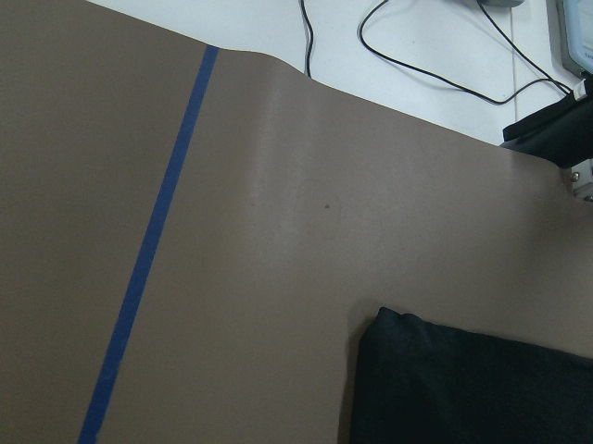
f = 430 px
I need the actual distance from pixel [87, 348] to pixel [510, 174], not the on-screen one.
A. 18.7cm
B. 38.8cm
B. 38.8cm
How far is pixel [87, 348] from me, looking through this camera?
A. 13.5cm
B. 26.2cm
B. 26.2cm
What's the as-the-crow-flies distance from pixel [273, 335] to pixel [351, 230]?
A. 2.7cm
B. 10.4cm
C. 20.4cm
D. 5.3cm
B. 10.4cm
